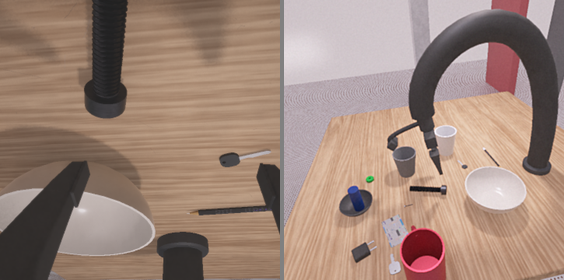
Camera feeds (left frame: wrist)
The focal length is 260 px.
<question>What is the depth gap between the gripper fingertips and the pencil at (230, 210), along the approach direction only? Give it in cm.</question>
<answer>11.9</answer>
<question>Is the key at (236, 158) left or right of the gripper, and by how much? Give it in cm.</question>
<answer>right: 6.6</answer>
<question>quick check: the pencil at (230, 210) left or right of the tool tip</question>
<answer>right</answer>
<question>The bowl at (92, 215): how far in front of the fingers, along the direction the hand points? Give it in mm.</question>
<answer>106</answer>
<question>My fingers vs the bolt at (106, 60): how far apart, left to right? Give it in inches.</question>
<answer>left: 1.7</answer>
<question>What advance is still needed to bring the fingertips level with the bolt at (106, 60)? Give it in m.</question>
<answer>0.052</answer>
